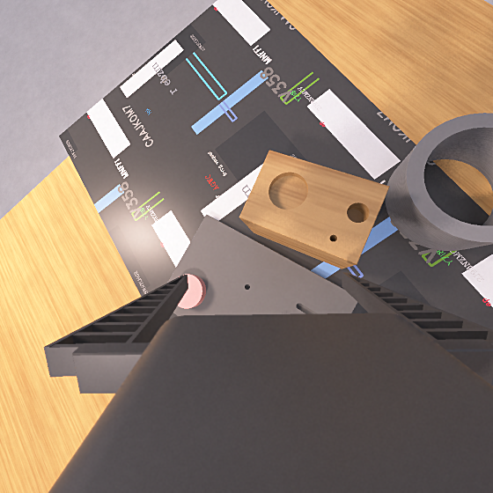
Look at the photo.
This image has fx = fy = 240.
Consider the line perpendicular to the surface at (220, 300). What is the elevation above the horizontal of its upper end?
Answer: 90°
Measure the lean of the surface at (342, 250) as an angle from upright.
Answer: 90°
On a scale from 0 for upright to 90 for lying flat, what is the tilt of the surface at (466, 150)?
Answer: 0°
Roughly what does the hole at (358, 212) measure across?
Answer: 15 millimetres
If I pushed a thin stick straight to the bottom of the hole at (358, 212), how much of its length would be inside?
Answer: 16 millimetres
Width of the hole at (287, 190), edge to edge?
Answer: 31 millimetres
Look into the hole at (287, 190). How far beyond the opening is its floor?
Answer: 6 millimetres
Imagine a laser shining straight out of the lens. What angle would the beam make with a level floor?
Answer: 75°
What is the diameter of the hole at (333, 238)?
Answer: 5 millimetres
